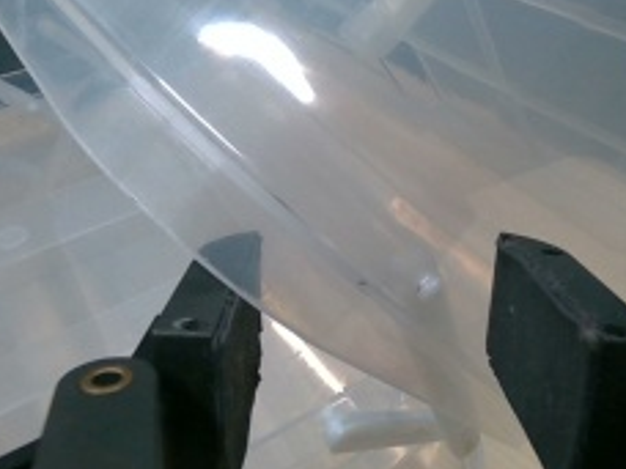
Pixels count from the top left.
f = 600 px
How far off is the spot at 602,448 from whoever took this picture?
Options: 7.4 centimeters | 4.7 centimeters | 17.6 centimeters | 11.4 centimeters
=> 7.4 centimeters
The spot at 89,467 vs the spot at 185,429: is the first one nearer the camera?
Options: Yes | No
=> Yes
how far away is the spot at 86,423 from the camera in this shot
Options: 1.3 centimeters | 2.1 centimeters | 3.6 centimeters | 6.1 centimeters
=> 6.1 centimeters
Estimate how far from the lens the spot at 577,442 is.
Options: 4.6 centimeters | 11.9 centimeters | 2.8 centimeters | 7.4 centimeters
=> 7.4 centimeters
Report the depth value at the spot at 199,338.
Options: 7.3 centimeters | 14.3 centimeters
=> 7.3 centimeters
